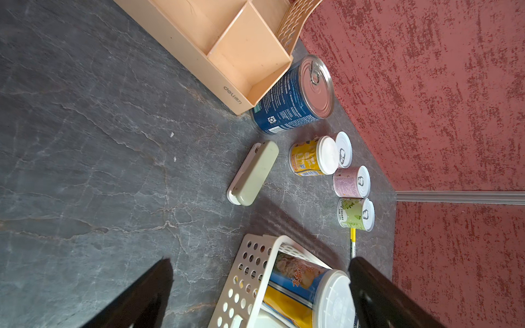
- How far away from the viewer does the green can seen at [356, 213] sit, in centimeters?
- Roughly 44.2 centimeters
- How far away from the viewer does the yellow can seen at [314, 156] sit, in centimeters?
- Roughly 32.7 centimeters
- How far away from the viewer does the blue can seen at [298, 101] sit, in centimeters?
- Roughly 24.8 centimeters
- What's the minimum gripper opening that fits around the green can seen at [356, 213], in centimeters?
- Roughly 9.3 centimeters
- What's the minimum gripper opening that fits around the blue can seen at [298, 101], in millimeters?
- Roughly 77 millimeters
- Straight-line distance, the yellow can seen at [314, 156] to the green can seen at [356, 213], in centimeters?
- Roughly 21.6 centimeters
